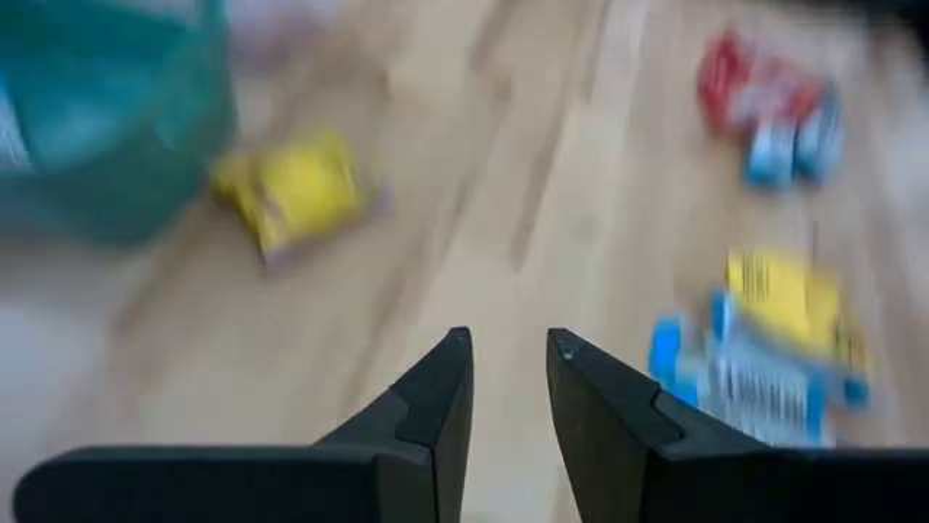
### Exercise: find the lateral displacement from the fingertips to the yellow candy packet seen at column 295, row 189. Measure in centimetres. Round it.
10 left

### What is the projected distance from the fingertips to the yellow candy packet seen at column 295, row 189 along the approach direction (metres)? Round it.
0.15

